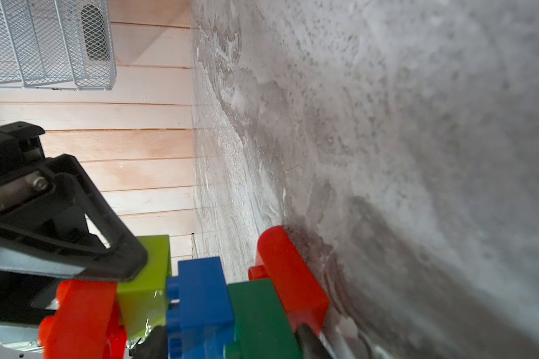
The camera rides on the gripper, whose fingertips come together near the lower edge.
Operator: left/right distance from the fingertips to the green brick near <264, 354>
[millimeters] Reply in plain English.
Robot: Probably 9mm right.
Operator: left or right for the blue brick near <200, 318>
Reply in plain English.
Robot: left
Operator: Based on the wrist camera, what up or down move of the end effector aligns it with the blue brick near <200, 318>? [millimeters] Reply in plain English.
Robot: Offset is 13mm up.
